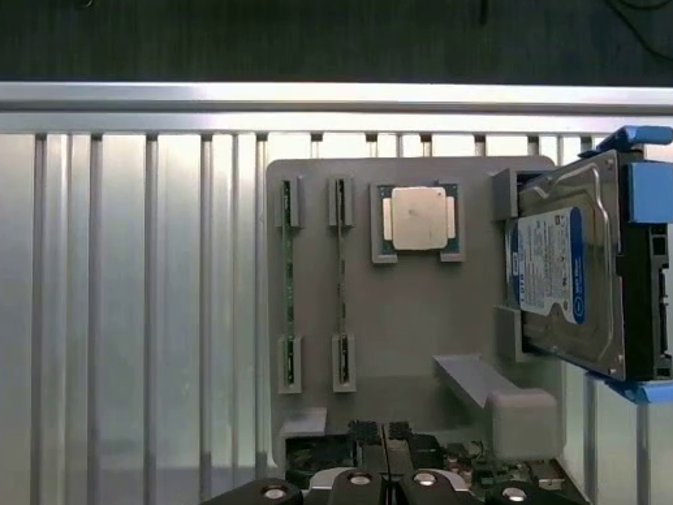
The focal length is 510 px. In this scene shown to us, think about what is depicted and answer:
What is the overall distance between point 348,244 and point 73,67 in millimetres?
1137

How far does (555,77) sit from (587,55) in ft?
0.339

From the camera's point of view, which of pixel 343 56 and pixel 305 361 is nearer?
pixel 305 361

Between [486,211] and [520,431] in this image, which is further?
[486,211]

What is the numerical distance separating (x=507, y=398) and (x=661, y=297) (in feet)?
0.262

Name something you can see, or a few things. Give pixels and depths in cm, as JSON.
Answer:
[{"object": "hard drive", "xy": [565, 267], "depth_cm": 26.3}, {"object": "processor", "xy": [415, 219], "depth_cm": 34.9}, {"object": "ram", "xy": [341, 286], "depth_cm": 35.9}]

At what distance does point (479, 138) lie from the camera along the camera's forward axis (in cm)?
37.5

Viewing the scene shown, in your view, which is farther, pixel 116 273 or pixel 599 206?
pixel 116 273

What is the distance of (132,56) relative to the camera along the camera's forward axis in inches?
47.66

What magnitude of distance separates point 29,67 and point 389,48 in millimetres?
849

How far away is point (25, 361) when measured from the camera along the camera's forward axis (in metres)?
0.370

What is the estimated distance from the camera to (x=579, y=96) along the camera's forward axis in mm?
372

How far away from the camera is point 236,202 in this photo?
1.225ft

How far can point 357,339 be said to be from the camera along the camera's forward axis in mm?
361

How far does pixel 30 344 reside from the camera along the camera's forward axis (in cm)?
37.0

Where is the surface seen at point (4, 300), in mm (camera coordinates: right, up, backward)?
(-236, -34, -370)

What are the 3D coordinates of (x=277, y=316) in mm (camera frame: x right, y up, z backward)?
(-41, -45, -363)

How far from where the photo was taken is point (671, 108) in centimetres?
37.3
